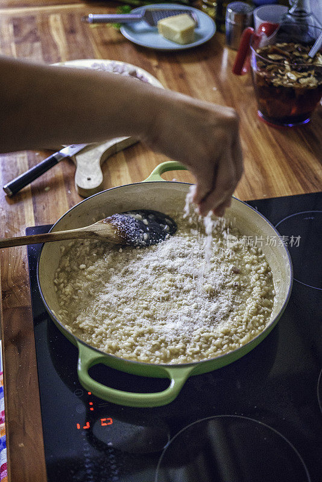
1. I'm wondering whether the wooden cutting board near <108, 147> is less wide than 20 inches.
[A] Yes [B] No
[A]
